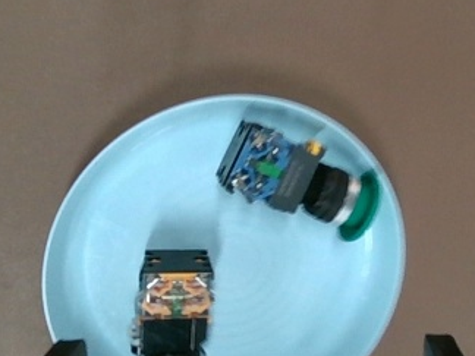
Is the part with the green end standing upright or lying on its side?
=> It is lying on its side.
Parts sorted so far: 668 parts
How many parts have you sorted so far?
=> I have sorted 668 parts so far.
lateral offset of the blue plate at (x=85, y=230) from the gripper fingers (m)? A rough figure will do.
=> left: 0.09 m
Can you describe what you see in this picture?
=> A light blue plate on a brown surface holds two electrical switch-like parts, one of them with a round green end, and dark gripper tips show at the bottom edge.
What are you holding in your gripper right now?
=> I'm not holding anything; my gripper is open and empty.
